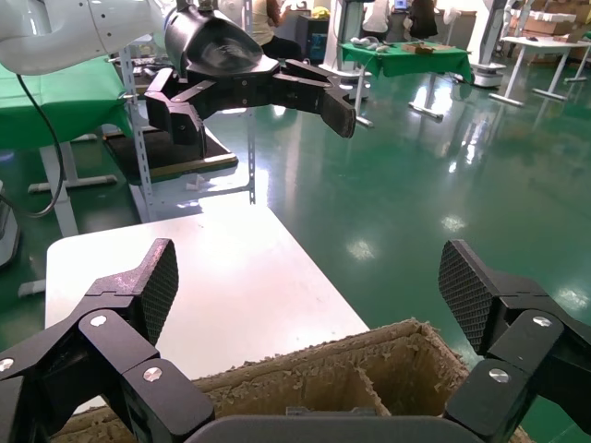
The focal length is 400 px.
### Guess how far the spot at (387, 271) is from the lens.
205.6 cm.

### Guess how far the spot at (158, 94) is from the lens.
29.0 cm.

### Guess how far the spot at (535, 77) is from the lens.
576.5 cm.

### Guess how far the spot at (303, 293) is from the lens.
88.5 cm.

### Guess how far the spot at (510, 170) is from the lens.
314.7 cm.

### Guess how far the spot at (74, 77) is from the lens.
149.6 cm.

